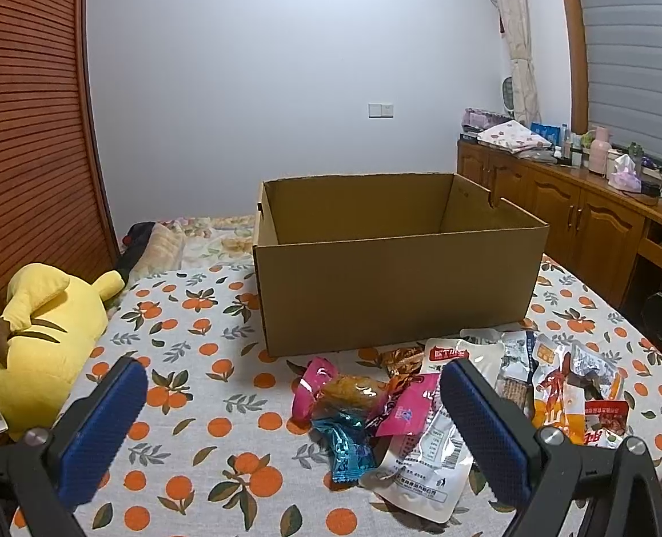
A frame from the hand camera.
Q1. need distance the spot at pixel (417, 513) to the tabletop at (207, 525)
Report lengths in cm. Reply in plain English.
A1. Around 14.0 centimetres, point to point.

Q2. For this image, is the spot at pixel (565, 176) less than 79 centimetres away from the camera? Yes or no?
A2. No

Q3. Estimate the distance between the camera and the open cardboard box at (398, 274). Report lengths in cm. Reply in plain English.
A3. 31.4 centimetres or so.

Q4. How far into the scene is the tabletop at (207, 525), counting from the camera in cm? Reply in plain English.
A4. It's 17.9 centimetres away.

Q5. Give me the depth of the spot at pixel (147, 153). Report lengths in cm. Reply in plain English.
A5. Roughly 192.9 centimetres from the viewpoint.

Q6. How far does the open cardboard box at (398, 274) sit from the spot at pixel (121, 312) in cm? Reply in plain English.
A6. About 35.2 centimetres.

